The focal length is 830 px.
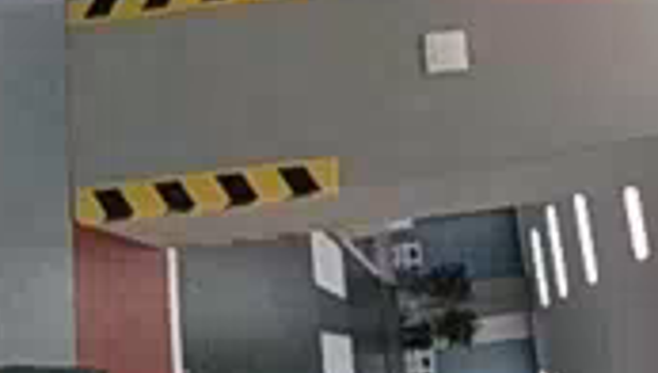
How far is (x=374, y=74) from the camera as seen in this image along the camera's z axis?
2469 millimetres

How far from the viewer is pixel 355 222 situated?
3.064 meters

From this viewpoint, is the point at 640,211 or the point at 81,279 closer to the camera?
the point at 81,279

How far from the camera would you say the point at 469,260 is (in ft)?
34.713

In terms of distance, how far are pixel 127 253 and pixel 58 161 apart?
0.645 m

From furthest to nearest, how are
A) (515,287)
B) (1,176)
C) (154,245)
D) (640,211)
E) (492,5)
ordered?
1. (515,287)
2. (640,211)
3. (154,245)
4. (492,5)
5. (1,176)

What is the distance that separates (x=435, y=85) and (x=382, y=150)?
251mm

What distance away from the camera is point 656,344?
630.7 cm

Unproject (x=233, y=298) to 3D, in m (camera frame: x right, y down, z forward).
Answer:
(-0.482, 0.578, 4.369)

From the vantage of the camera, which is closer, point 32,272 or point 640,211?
point 32,272

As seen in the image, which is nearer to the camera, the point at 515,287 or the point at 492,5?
the point at 492,5

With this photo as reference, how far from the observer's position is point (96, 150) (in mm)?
2554

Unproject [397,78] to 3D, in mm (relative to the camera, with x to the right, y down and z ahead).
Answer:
(209, -326, 2455)

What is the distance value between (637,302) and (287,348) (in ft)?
10.189

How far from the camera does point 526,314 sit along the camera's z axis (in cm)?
1071.6

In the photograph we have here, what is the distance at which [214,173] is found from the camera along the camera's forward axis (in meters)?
2.481

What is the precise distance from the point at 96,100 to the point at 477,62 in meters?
1.166

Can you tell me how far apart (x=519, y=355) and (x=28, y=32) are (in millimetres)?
9513

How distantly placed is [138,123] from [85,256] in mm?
496

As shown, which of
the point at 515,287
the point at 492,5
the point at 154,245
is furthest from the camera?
the point at 515,287

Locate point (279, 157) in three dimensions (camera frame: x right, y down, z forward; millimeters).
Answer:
(-140, -86, 2460)

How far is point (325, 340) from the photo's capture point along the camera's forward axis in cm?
705.8

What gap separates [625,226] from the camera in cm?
667.8
